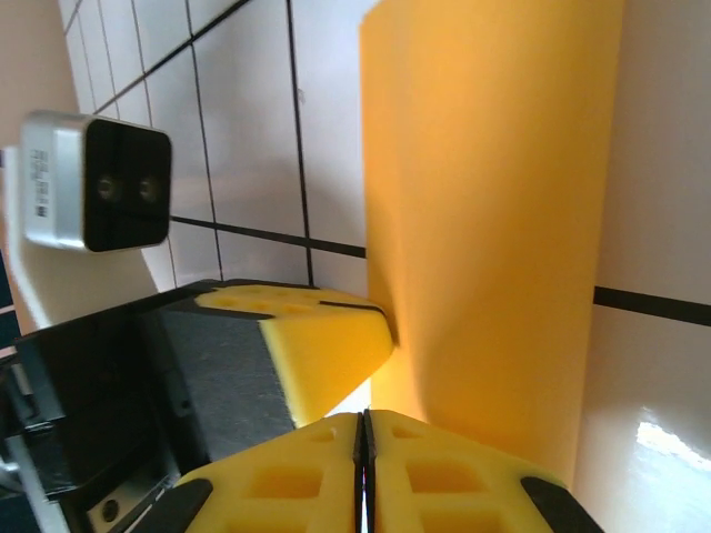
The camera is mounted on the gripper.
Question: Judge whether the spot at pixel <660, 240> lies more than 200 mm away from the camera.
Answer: No.

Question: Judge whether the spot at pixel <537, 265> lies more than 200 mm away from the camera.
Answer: No.

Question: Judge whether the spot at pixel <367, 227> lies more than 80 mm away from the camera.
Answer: Yes.

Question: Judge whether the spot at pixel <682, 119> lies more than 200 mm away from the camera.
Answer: No.

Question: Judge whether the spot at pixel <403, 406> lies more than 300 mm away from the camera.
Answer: No.

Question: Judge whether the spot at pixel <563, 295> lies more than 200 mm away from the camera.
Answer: No.

